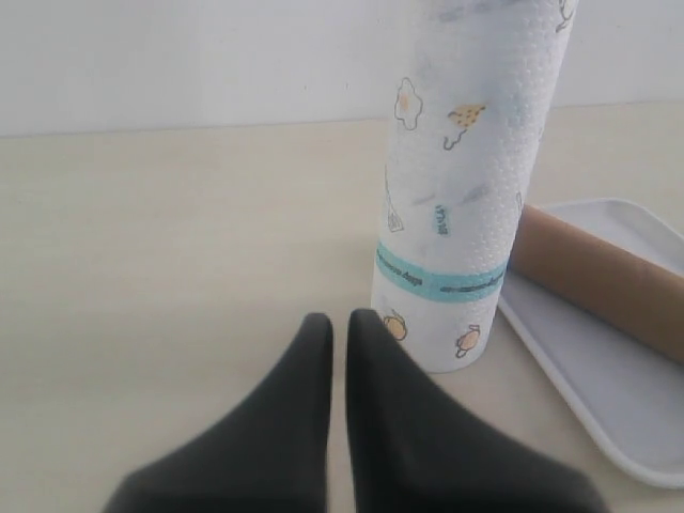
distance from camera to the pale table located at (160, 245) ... 45.0 cm
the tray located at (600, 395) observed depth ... 32.4 cm
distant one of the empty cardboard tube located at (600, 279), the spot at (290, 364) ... The empty cardboard tube located at (600, 279)
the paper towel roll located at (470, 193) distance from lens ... 26.8 cm
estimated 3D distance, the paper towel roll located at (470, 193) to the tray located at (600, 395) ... 16.1 cm
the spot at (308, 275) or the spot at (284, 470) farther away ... The spot at (308, 275)
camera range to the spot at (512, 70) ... 23.5 cm
